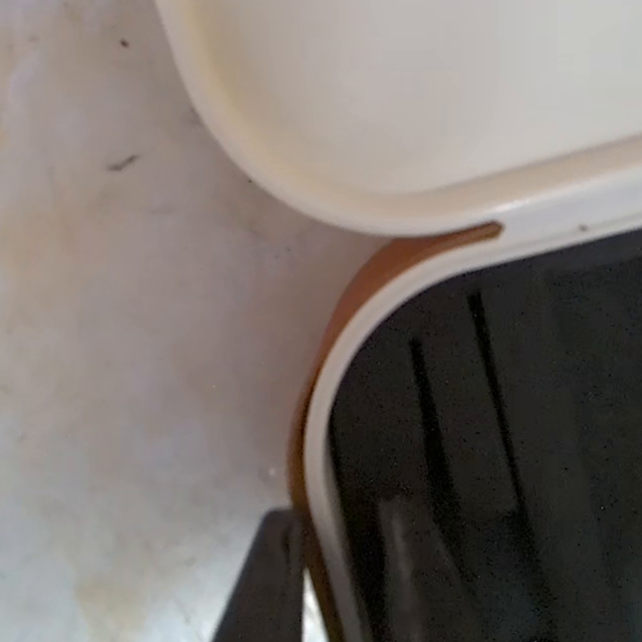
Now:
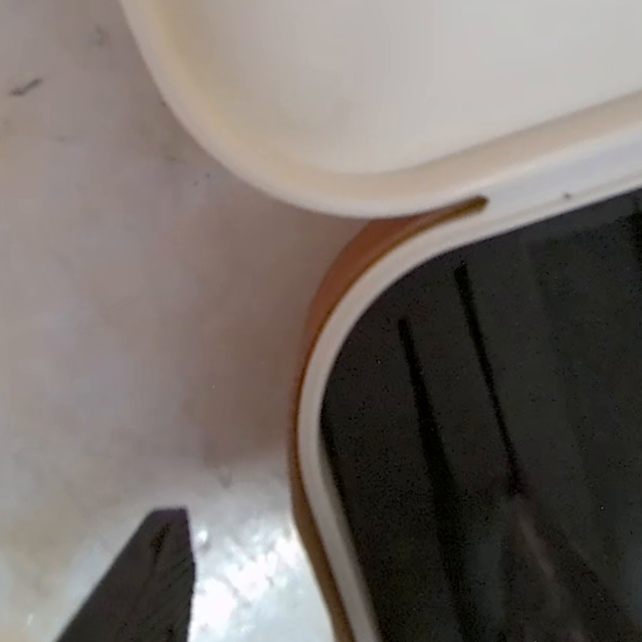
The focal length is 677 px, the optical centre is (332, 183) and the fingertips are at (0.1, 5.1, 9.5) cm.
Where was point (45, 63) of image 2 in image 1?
[142, 141]
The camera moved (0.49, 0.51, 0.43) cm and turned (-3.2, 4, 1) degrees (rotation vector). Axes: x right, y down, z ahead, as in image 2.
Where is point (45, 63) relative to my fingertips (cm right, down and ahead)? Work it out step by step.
Same point in image 1: (142, 141)
Lens distortion: small
With the camera's turn undone = (142, 141) rotated by (3.2, -4, -1) degrees = (88, 105)
Parallax in x = 88 - 45 = 43 px
Pixels from centre = 88 - 332 = -244 px
Depth = (focal length · move right - pixels from centre · move ahead) / parallax = (677 · 0.49 - (-244) · 0.43) / 43 = (331.73 - (-104.92)) / 43 = 436.65 / 43 = 10.2 cm
Right of the camera = (x - centre x) · depth / focal length = (45 - 332) · 10.2 / 677 = -4.3 cm
Down from the camera = (y - centre y) · depth / focal length = (63 - 183) · 10.2 / 677 = -1.8 cm
From the fingertips = (right, down, depth) - fingertips = (-4.3, -1.8, 10.2) - (0.1, 5.1, 9.5) = (-4.4, -6.9, 0.7) cm
Is that point where the fingertips would close? no
